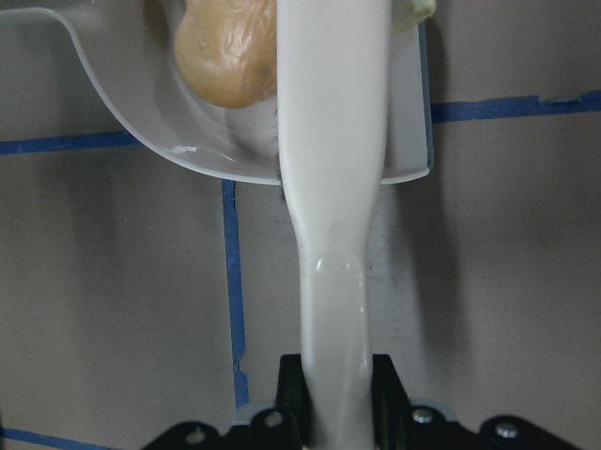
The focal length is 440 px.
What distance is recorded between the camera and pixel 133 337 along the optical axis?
316 millimetres

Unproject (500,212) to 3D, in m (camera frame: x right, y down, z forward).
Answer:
(0.106, -0.007, 0.234)

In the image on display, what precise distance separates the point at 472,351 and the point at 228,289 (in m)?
0.154

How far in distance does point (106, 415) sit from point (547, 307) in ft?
1.035

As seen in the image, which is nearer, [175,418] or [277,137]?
[277,137]

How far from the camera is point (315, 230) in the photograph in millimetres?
150

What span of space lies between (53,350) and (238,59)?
0.274 metres

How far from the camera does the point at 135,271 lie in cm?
30.8

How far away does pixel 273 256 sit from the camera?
0.276 meters

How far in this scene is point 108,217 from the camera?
0.309 meters

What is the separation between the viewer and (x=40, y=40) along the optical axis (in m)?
0.306

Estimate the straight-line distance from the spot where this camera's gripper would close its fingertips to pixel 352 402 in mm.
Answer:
16

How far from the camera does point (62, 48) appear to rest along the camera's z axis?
302mm

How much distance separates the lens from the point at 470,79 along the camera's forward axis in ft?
0.754

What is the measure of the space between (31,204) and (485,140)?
31.7cm

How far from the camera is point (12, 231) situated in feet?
1.106

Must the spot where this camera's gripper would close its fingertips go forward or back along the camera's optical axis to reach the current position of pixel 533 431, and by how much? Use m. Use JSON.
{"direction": "back", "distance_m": 0.056}

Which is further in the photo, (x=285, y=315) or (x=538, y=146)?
(x=285, y=315)

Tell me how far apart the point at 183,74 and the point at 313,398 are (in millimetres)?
176

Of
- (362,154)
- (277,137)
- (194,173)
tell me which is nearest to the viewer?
(362,154)

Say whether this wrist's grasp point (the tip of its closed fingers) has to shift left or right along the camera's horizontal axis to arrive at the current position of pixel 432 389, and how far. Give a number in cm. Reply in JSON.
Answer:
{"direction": "right", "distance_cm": 6.5}

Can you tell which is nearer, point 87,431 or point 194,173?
point 194,173

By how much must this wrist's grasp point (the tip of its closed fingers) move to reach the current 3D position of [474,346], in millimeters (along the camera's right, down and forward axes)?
(86, 11, 87)

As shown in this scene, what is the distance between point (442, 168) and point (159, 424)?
26.7 centimetres

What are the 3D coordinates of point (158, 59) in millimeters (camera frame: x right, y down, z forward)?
(-88, -101, 267)

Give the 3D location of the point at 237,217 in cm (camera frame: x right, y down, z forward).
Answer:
(-4.2, -0.5, 28.0)

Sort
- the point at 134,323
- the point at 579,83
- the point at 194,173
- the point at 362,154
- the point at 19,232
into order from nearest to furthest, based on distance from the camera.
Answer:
the point at 362,154
the point at 579,83
the point at 194,173
the point at 134,323
the point at 19,232
